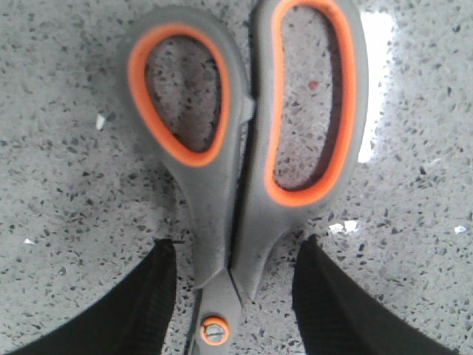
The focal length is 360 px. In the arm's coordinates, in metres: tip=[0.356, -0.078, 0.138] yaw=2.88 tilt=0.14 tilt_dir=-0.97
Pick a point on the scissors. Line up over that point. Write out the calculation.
Scissors: pixel (239, 221)
Spot straight below the gripper: (238, 252)
Offset right in the image ≈ 0.000 m
Offset up in the image ≈ 0.010 m
Image right, in the arm's axes = (cos(yaw), sin(yaw)) = (cos(2.88), sin(2.88)) = (-0.966, 0.259)
Image up, in the arm's axes = (-sin(yaw), cos(yaw)) = (-0.259, -0.966)
Move = offset right · image right + offset up · image up = 0.000 · (-0.966, 0.259) + 0.010 · (-0.259, -0.966) = (-0.003, -0.010) m
Goal = tip + move = (0.356, -0.078) + (-0.003, -0.010) = (0.353, -0.088) m
Length of the move = √((-0.003)² + (-0.010)²) = 0.010 m
Lined up before moving (within 0.02 m)? 0.010 < 0.02, so yes
